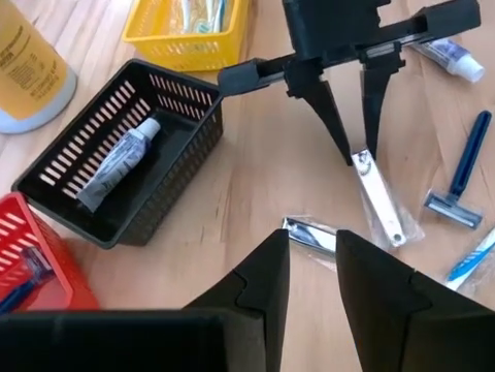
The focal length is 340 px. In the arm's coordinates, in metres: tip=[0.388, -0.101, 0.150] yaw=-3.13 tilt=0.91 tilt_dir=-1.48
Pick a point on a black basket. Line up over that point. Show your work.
Black basket: pixel (149, 91)
Where the gripper would land: (319, 327)
Gap right in the picture ≈ -0.155 m
Gap up in the picture ≈ 0.212 m
Picture right, in the arm's axes = (cos(yaw), sin(yaw)) = (cos(-3.13), sin(-3.13)) = (-1.000, -0.012)
Picture up, in the arm's axes = (-sin(yaw), cos(yaw)) = (0.012, -1.000)
Move = gap right · picture right + gap up · picture up = -0.155 · (-1.000, -0.012) + 0.212 · (0.012, -1.000) = (0.158, -0.210) m
New position = tip + move = (0.388, -0.101) + (0.158, -0.210) = (0.546, -0.311) m
Length of the move = √(0.158² + (-0.210)²) = 0.263 m
Lined up before the move (within 0.02 m)? 0.263 ≥ 0.02, so no
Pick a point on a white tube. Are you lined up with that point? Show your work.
White tube: pixel (126, 155)
Where the gripper would land: (319, 327)
Gap right in the picture ≈ -0.162 m
Gap up in the picture ≈ 0.139 m
Picture right, in the arm's axes = (cos(yaw), sin(yaw)) = (cos(-3.13), sin(-3.13)) = (-1.000, -0.012)
Picture up, in the arm's axes = (-sin(yaw), cos(yaw)) = (0.012, -1.000)
Move = gap right · picture right + gap up · picture up = -0.162 · (-1.000, -0.012) + 0.139 · (0.012, -1.000) = (0.164, -0.137) m
New position = tip + move = (0.388, -0.101) + (0.164, -0.137) = (0.552, -0.238) m
Length of the move = √(0.164² + (-0.137)²) = 0.214 m
Lined up (within 0.02 m)? 0.214 ≥ 0.02, so no
